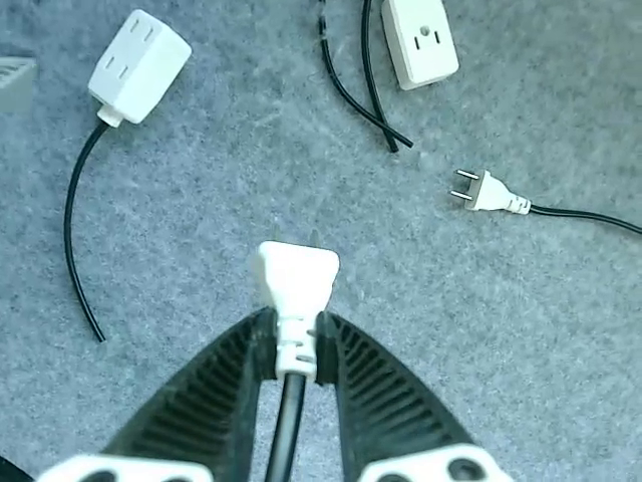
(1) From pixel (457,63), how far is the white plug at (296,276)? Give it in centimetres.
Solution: Around 19.3 cm.
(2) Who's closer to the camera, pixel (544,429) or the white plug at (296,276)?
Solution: Going with the white plug at (296,276).
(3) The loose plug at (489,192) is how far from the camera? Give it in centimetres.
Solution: Around 26.3 cm.
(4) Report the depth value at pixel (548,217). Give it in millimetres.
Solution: Roughly 283 mm from the viewpoint.
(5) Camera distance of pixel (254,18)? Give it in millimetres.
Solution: It's about 246 mm away.
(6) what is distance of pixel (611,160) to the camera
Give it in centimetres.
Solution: Pixel (611,160) sits about 28.5 cm away.
